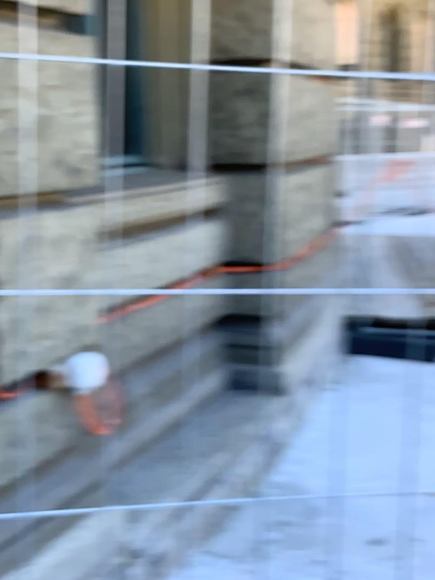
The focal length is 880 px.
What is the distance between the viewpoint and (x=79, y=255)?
9.60 ft

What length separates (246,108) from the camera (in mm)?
4531

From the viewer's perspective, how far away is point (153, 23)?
13.9 feet

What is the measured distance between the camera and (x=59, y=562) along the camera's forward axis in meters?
2.61

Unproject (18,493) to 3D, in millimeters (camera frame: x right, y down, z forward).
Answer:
(-566, 576, 2508)

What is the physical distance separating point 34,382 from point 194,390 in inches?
65.1

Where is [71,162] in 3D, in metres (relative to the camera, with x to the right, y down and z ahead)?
(-0.44, -0.38, 2.60)

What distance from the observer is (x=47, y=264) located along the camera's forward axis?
2.55 metres

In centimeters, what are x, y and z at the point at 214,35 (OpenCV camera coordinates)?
(-2, -127, 434)

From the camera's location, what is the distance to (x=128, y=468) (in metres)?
3.33

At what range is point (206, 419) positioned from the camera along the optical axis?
4.02 m

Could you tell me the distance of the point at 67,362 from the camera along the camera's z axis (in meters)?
2.67

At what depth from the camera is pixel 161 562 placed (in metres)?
3.16
